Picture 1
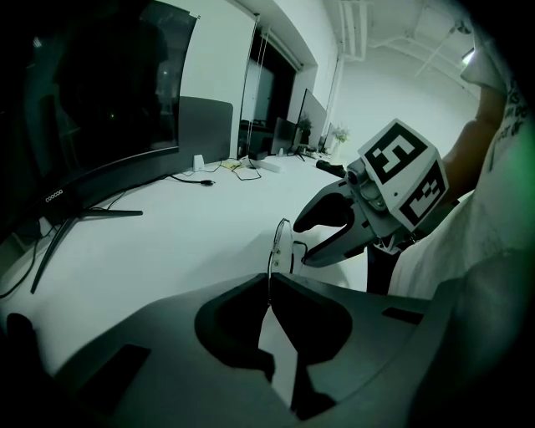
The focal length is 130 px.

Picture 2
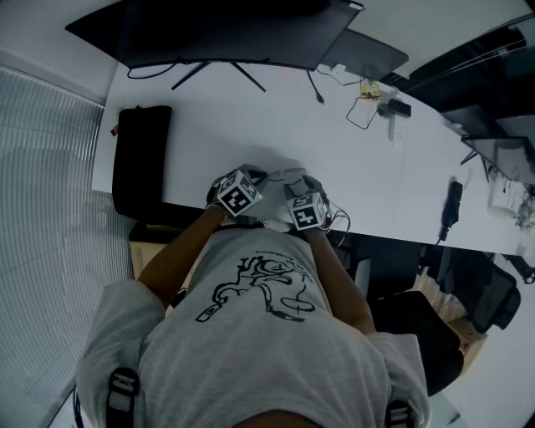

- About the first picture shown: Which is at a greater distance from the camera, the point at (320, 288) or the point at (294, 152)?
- The point at (294, 152).
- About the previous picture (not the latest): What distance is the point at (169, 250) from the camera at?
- 17.5 cm.
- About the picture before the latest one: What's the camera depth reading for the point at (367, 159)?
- 11.3 cm.
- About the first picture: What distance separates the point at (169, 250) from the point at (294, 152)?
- 114.9 cm.
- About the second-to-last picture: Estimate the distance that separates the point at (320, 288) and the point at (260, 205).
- 27.1 cm.
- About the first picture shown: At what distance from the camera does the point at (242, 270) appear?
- 18.2 cm.
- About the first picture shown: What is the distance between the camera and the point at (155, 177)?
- 32.2 cm.
